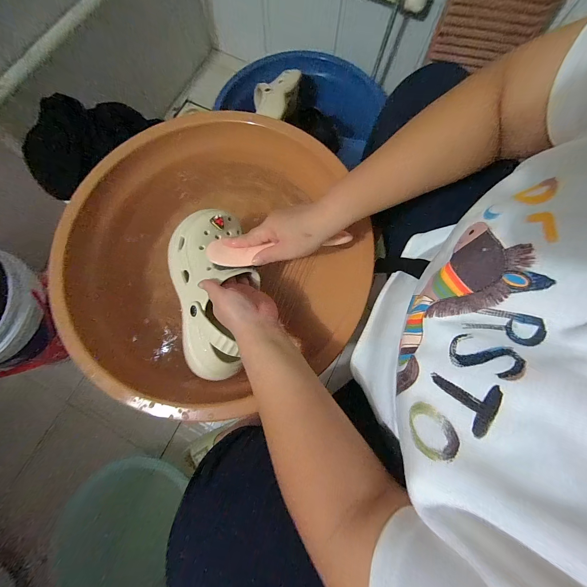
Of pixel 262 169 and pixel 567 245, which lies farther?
pixel 262 169

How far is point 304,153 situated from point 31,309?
0.641m

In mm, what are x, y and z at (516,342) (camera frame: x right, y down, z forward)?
(140, 31, 166)

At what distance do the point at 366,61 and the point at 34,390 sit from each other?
5.258ft

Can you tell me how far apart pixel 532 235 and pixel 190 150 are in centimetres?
52.6

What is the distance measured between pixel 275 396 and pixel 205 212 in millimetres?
309

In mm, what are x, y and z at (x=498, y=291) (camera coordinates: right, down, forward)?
(139, -2, 179)

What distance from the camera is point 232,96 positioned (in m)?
0.829

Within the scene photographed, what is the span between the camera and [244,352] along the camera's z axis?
29.5 centimetres

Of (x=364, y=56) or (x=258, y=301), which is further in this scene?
(x=364, y=56)

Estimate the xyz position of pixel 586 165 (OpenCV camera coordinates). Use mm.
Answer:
(173, -75, 155)

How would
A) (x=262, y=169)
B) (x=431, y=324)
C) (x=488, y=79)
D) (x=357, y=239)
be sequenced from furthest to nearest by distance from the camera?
1. (x=262, y=169)
2. (x=357, y=239)
3. (x=488, y=79)
4. (x=431, y=324)

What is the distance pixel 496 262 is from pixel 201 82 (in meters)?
1.386

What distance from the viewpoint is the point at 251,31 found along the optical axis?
0.988 meters

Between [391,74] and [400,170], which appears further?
[391,74]

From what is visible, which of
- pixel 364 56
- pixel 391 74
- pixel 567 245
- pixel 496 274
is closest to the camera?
pixel 567 245

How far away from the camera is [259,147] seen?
48.8 cm

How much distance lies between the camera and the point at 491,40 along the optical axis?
587mm

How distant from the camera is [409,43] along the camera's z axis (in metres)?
0.727

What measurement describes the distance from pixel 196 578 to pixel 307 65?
1.136m

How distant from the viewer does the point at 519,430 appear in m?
0.137

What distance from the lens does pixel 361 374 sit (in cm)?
33.2

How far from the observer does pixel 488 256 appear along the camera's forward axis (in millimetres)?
183
